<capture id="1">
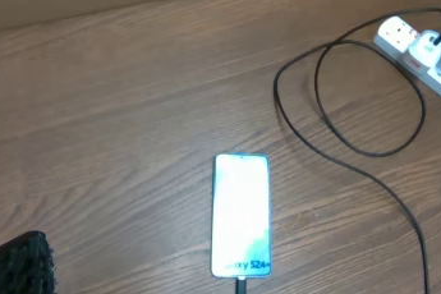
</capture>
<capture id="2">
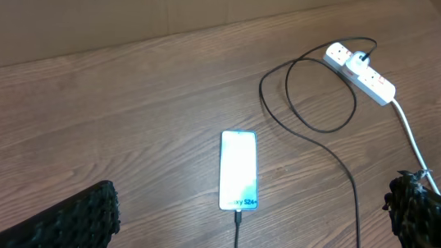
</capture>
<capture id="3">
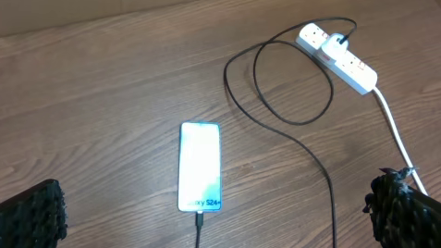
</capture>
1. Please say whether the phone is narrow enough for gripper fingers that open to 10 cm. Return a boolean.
true
